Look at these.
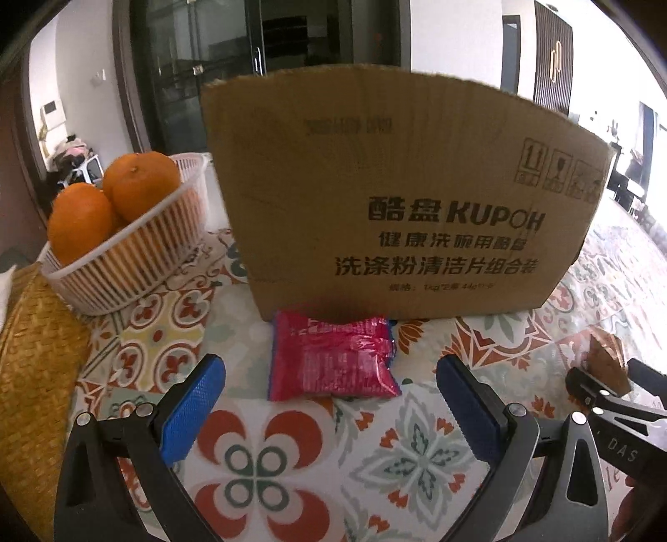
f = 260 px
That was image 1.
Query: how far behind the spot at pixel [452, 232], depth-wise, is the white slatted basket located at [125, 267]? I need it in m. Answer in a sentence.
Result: The extra depth of the white slatted basket located at [125, 267] over the spot at pixel [452, 232] is 0.055m.
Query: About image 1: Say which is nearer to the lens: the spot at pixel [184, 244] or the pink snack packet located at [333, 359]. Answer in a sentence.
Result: Between the spot at pixel [184, 244] and the pink snack packet located at [333, 359], the lens is nearest to the pink snack packet located at [333, 359].
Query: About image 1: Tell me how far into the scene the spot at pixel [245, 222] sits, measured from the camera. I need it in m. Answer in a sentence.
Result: Seen from the camera, the spot at pixel [245, 222] lies at a depth of 0.114m.
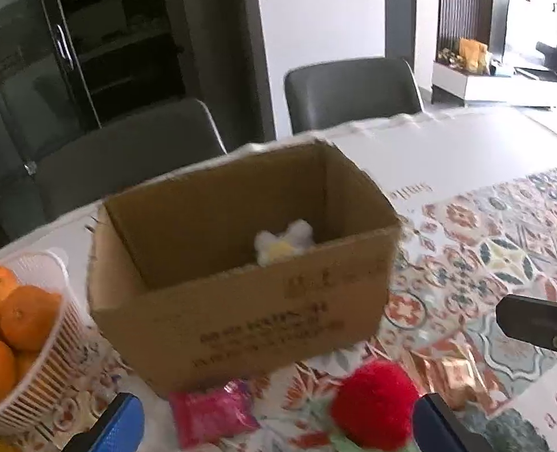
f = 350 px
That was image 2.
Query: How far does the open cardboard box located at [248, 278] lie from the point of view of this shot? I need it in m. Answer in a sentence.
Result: From where the picture was taken, the open cardboard box located at [248, 278] is about 0.226m away.
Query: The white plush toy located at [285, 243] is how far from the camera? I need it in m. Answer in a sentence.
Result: The depth of the white plush toy located at [285, 243] is 0.348m.
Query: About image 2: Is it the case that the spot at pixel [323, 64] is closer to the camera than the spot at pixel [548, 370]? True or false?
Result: false
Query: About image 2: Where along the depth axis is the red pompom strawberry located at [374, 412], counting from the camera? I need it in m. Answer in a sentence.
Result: The red pompom strawberry located at [374, 412] is at a depth of 0.226m.
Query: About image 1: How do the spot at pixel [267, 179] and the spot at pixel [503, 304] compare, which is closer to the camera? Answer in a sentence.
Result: Measured from the camera, the closer of the spot at pixel [267, 179] and the spot at pixel [503, 304] is the spot at pixel [267, 179].
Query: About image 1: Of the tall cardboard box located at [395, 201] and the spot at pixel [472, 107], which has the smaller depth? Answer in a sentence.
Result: Comparing the tall cardboard box located at [395, 201] with the spot at pixel [472, 107], the nearer to the camera is the spot at pixel [472, 107].
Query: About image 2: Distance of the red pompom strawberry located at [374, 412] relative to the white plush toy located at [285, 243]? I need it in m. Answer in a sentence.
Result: The Euclidean distance from the white plush toy located at [285, 243] to the red pompom strawberry located at [374, 412] measures 0.181m.
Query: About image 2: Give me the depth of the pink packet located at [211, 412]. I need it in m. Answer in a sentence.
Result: From the lens, the pink packet located at [211, 412] is about 0.271m away.
